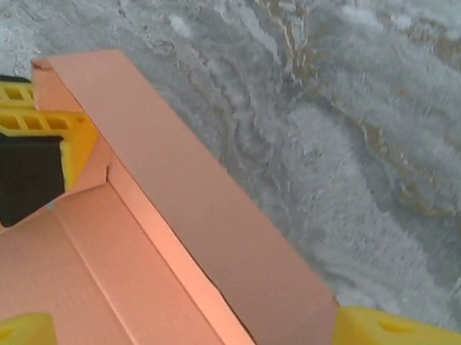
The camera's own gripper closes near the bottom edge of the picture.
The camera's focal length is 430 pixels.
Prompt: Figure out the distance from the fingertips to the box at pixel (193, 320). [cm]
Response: ~15cm

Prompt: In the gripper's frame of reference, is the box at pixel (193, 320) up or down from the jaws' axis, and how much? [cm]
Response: 10cm down

